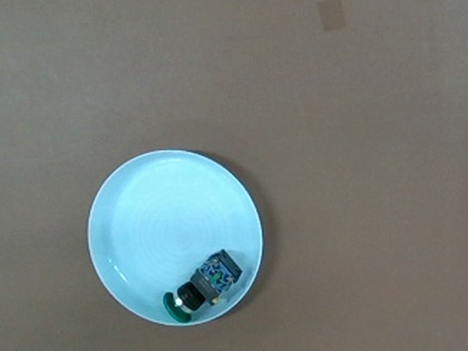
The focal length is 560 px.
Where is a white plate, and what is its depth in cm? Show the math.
Position in the image: (172, 207)
Edges: (89, 238), (262, 238)
Size in pixels = 262 - 89 = 173 px
Physical size ~ 18.6 cm
Depth = focal length * physical size / size in pixels = 560 * 18.6 / 173 = 60.2 cm
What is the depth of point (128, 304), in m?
0.58
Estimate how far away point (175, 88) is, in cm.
57.4
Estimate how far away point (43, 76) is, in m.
0.59
